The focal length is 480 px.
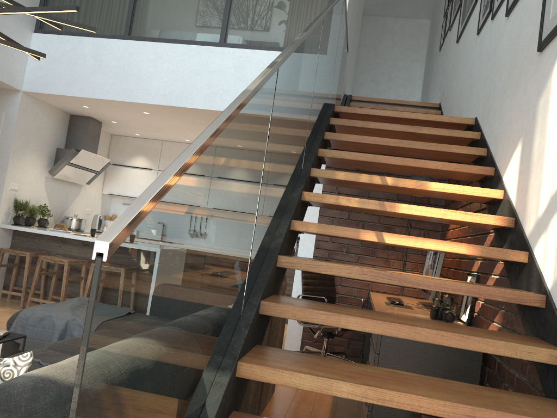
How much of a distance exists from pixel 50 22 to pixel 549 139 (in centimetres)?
289

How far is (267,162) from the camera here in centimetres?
185

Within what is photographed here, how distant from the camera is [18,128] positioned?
5.62 meters

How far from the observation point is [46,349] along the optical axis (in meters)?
2.48

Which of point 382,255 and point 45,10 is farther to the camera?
point 382,255

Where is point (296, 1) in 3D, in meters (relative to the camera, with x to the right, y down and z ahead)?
(0.20, -2.24, 5.20)

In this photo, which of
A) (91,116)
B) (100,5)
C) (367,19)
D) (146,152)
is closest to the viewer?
(100,5)

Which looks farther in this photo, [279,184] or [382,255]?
[382,255]

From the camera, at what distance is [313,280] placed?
4.51 metres

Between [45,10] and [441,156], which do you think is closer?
[45,10]

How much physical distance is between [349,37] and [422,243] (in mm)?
4238

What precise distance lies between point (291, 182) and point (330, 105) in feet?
5.12

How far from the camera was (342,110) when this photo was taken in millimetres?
3902

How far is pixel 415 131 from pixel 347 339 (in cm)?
224

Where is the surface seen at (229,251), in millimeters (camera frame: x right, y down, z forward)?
(-149, 131, 1477)

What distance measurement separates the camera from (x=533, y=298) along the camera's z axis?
1.92 m

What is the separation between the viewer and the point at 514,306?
231 centimetres

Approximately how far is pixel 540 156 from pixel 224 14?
403 cm

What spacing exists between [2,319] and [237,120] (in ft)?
13.9

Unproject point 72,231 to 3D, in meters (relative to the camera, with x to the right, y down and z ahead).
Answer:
(-2.48, 0.27, 5.79)

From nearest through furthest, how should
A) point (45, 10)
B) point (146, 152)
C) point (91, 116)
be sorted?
point (45, 10) → point (91, 116) → point (146, 152)

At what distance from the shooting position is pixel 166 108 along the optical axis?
5419 mm

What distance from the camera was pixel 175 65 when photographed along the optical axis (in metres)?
5.31
